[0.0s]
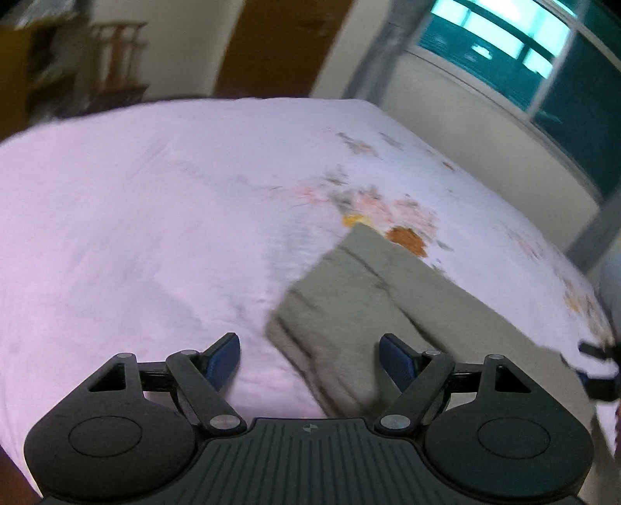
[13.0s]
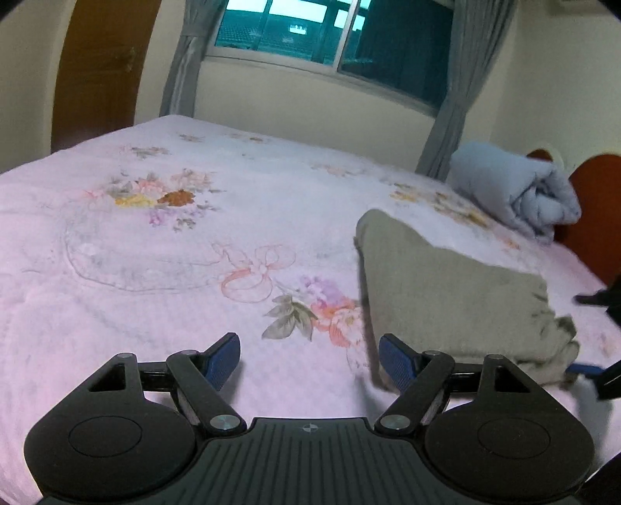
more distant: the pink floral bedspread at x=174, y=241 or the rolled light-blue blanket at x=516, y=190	rolled light-blue blanket
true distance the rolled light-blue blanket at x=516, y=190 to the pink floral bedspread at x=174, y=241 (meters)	1.118
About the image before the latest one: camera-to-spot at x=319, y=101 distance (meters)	0.719
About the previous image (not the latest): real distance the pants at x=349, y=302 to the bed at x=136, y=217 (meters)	0.171
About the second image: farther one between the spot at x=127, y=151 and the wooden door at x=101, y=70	wooden door at x=101, y=70
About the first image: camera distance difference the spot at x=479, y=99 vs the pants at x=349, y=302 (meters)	1.056
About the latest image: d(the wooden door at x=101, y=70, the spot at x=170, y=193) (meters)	1.908
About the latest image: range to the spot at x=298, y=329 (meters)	0.226
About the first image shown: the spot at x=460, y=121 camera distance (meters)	1.331
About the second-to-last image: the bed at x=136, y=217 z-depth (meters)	0.193
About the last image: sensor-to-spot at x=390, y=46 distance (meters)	1.471
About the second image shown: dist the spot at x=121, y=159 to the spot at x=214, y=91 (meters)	1.329
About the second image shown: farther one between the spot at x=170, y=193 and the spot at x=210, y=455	spot at x=170, y=193
